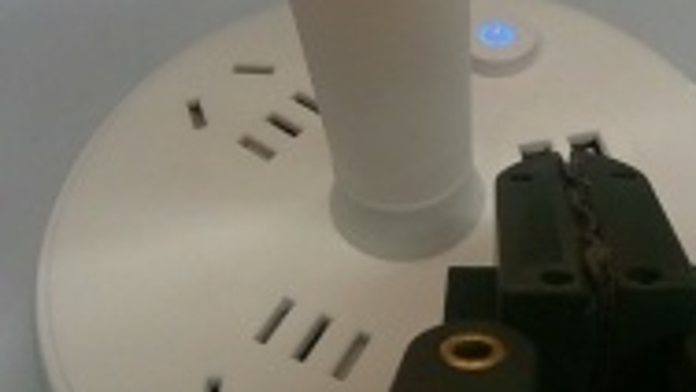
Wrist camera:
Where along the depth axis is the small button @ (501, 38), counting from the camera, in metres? 0.150 metres
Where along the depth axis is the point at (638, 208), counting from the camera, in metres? 0.089 metres
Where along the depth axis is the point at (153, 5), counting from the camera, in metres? 0.223 metres
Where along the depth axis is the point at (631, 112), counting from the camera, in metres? 0.138 metres
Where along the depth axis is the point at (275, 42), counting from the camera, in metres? 0.164 metres
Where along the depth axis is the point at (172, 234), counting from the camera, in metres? 0.137 metres
